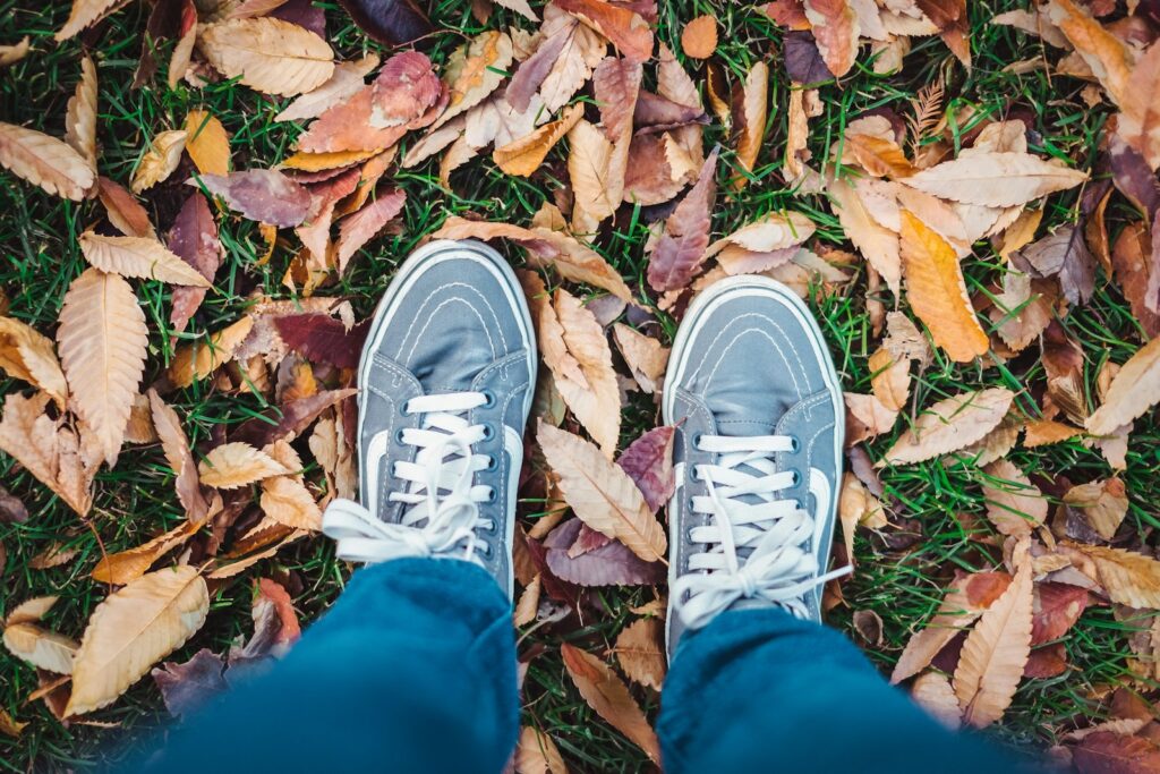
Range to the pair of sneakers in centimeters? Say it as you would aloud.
Fifty-nine centimetres.
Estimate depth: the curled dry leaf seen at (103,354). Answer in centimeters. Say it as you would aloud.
Fifty-four centimetres.
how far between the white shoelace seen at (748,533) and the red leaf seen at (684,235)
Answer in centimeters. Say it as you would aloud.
Nineteen centimetres.
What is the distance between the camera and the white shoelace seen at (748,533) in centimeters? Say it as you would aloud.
Fifty-eight centimetres.
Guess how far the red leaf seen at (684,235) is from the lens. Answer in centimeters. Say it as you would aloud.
Fifty-six centimetres.
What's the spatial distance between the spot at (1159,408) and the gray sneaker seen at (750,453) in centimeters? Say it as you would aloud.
Twenty-five centimetres.
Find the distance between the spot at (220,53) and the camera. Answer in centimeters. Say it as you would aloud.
Fifty-five centimetres.
